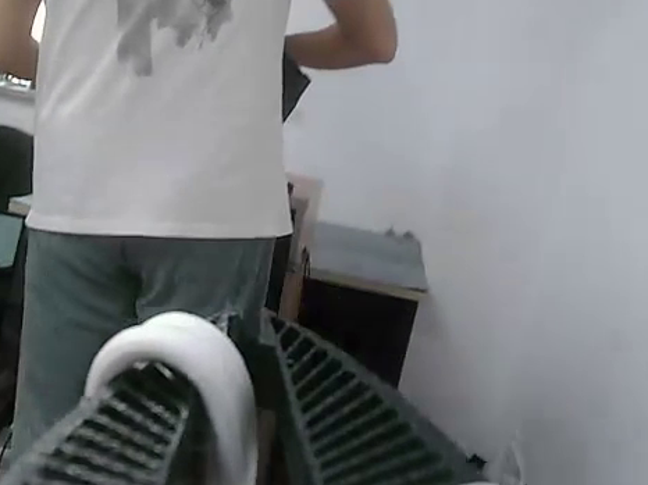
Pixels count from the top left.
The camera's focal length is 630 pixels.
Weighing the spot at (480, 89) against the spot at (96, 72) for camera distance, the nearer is the spot at (96, 72).
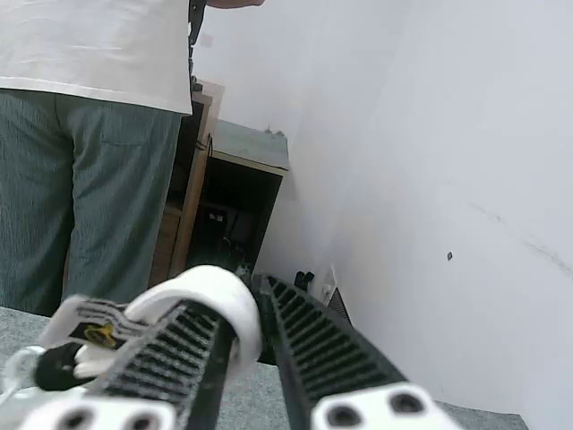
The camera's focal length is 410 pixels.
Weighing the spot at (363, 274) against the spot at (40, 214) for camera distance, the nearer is the spot at (40, 214).
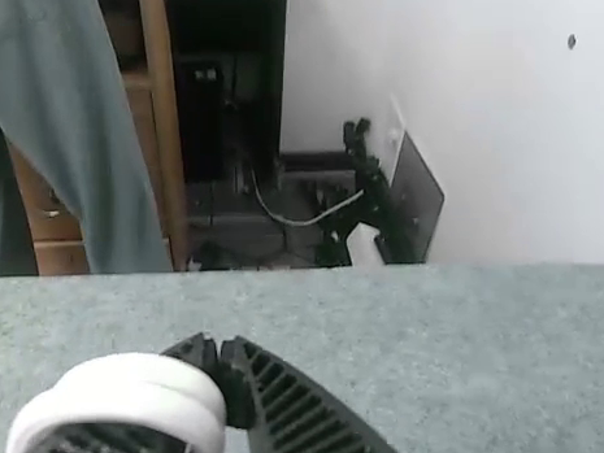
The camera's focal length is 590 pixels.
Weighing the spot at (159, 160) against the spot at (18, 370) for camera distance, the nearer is the spot at (18, 370).
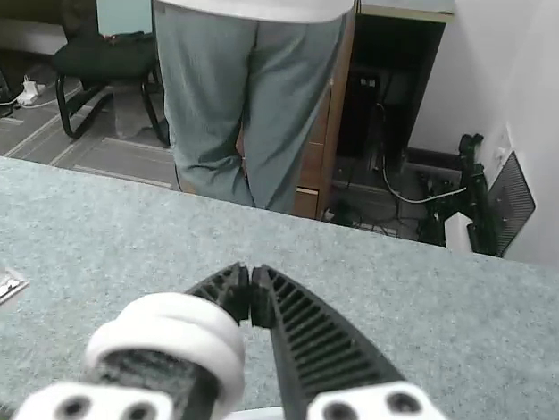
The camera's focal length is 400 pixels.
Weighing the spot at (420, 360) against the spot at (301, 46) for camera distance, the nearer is the spot at (420, 360).
